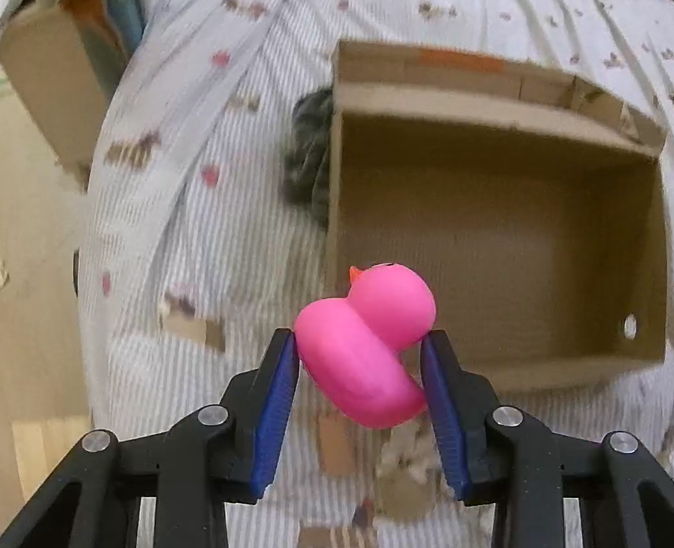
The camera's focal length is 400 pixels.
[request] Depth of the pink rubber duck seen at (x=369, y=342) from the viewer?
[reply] The depth is 11.3 cm.
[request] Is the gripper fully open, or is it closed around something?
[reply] Closed around an object.
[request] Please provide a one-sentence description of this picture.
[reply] A black gripper with blue inner pads holds a pink rubber duck near an open cardboard box resting on a patterned, light-coloured cloth.
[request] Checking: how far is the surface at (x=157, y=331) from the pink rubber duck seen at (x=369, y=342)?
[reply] Estimated: 27.9 cm.
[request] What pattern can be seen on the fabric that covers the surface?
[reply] The pale fabric has thin stripes with scattered printed motifs, including small red shapes.
